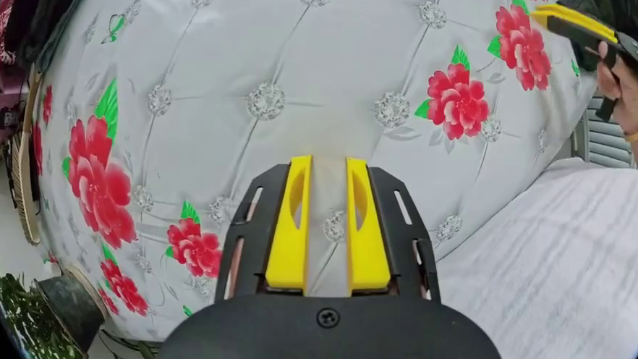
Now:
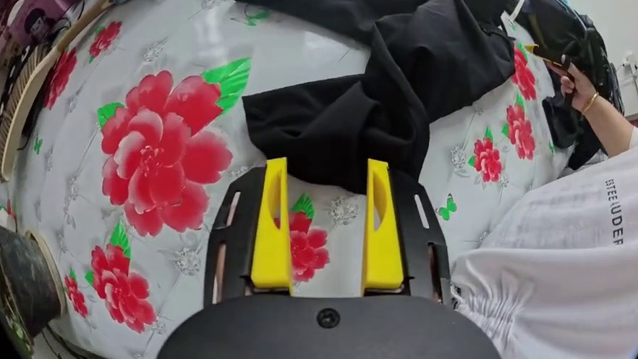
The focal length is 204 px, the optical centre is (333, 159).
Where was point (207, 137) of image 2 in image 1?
[112, 167]
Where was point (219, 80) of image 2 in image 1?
[104, 113]
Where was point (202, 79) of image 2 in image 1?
[96, 116]
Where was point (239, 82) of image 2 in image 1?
[114, 108]
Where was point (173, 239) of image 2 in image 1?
[129, 250]
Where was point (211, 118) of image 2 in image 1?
[109, 150]
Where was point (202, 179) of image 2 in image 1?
[123, 203]
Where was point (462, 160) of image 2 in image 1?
[401, 112]
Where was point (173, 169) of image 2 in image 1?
[108, 199]
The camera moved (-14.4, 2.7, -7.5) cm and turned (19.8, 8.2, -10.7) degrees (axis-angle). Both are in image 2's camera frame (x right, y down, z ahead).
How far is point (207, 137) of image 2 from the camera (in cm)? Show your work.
Match in image 1: (112, 167)
Lens distortion: too large to triangulate
Depth by eye ≈ 18.1 cm
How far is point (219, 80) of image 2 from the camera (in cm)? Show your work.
Match in image 1: (104, 113)
Lens distortion: too large to triangulate
Depth by eye ≈ 19.1 cm
